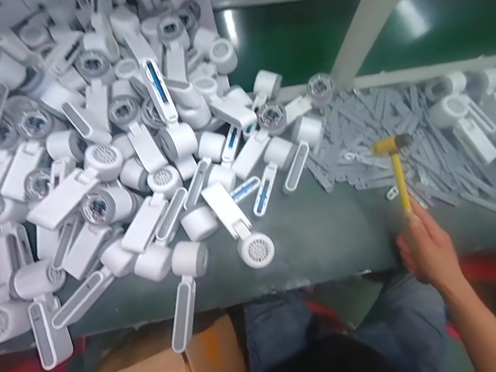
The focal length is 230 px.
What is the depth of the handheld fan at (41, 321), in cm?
39.1
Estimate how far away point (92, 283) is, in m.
0.371
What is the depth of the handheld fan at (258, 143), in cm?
48.4
